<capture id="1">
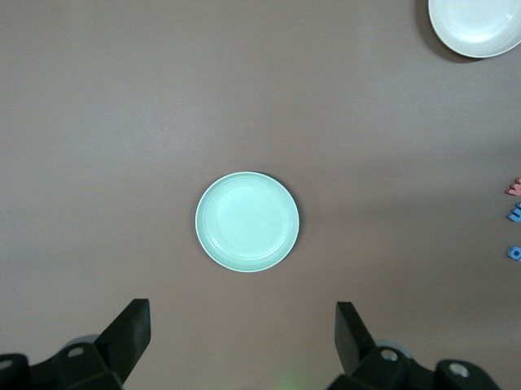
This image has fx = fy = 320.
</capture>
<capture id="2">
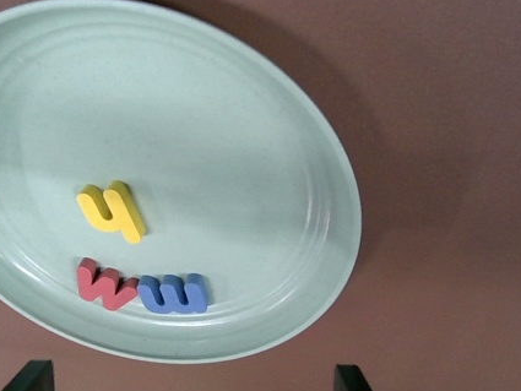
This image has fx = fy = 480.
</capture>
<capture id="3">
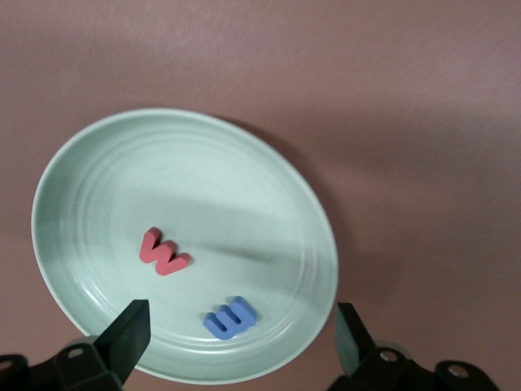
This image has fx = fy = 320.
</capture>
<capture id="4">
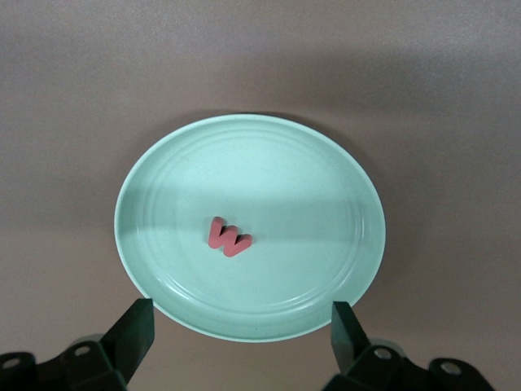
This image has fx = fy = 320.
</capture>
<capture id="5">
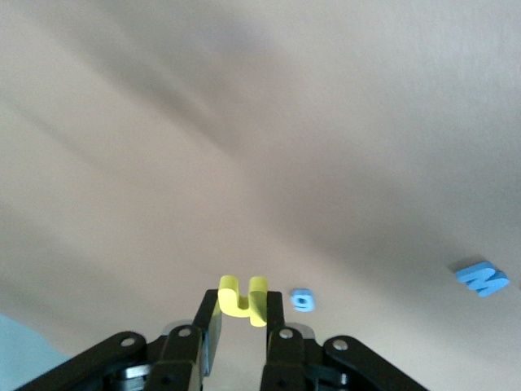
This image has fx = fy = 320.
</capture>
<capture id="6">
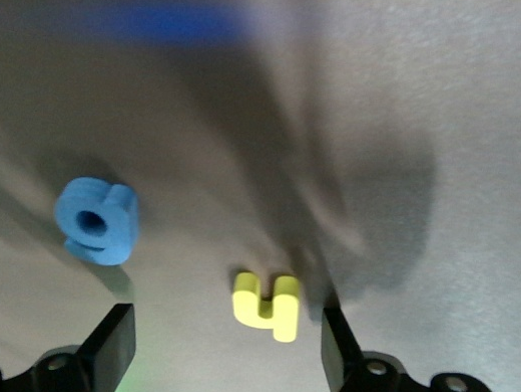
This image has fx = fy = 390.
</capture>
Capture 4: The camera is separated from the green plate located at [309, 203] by 24.1 centimeters.
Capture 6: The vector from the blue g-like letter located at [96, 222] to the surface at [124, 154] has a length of 2.8 centimeters.
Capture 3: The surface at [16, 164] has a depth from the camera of 21.9 centimeters.
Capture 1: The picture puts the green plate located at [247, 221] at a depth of 62.9 centimeters.
